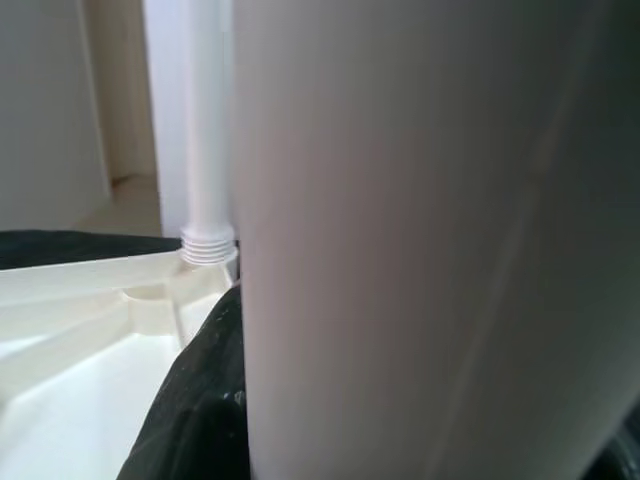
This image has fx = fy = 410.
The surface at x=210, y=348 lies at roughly seven centimetres from the camera.
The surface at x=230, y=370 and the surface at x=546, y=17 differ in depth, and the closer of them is the surface at x=546, y=17.
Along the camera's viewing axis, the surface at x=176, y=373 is seven centimetres out.
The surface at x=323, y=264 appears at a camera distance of six centimetres.
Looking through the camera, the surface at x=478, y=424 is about seven centimetres away.
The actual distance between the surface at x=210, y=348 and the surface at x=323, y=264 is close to three centimetres.
